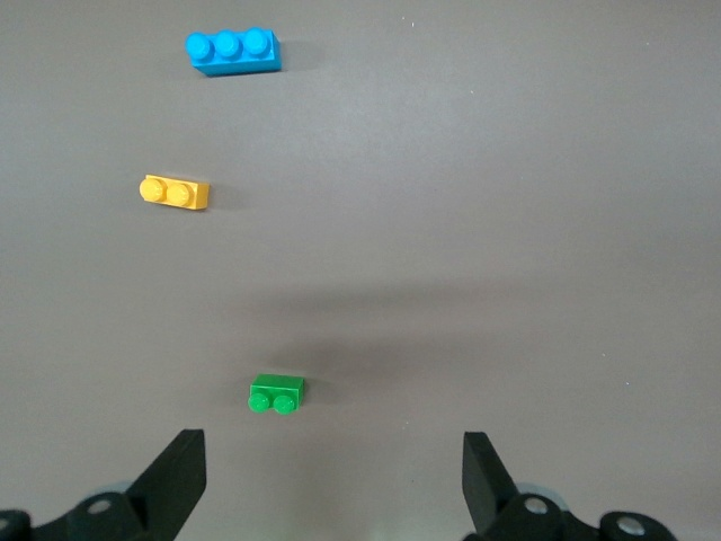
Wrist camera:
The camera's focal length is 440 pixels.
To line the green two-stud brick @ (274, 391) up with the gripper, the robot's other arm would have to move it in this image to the right.
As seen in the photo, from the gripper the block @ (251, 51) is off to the left.
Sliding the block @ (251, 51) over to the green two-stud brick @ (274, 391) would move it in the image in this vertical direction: down.
